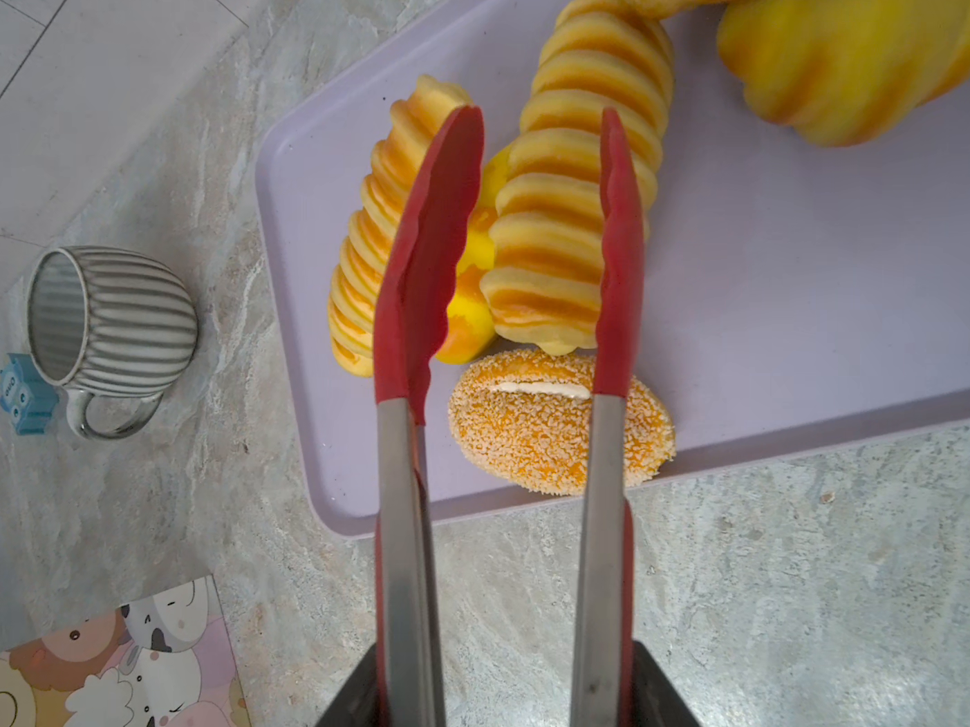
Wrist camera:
> Compared with the braided loaf, does the ribbed grey mug need the focus ring turned more toward minimum focus?
no
> If this photo were converted to a disparity image with closer points shown lighter, which would be lighter, the ribbed grey mug or the sesame bun?
the sesame bun
> After the wrist spins the camera 180 degrees about its viewing axis, where does the ribbed grey mug appear, right or left?
right
> Taking the top-left corner as the origin, which would have the minimum y pixel coordinate, the ribbed grey mug or the braided loaf?
the braided loaf
> Looking at this photo's reflection in a mirror, which side of the picture is the lilac tray at (871, 279) on, right or left?
left
> Does a rightward nudge carry the ribbed grey mug toward the centre or away from the centre of the image?
toward the centre
